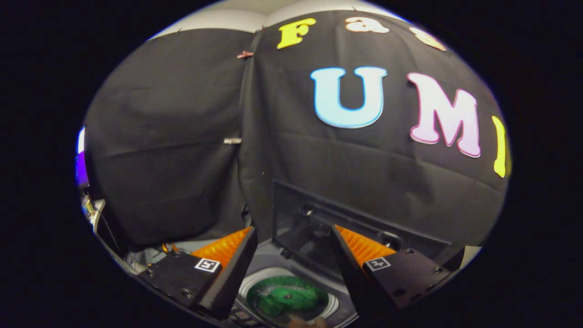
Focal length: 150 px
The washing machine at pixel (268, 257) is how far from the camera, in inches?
approximately 13.0 in

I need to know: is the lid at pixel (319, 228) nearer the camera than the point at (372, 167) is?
yep

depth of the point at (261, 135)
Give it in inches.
approximately 33.5 in

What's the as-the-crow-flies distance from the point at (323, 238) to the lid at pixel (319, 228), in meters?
approximately 0.028 m

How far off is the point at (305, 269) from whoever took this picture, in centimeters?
approximately 29.0 cm

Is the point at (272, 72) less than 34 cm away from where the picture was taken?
nope

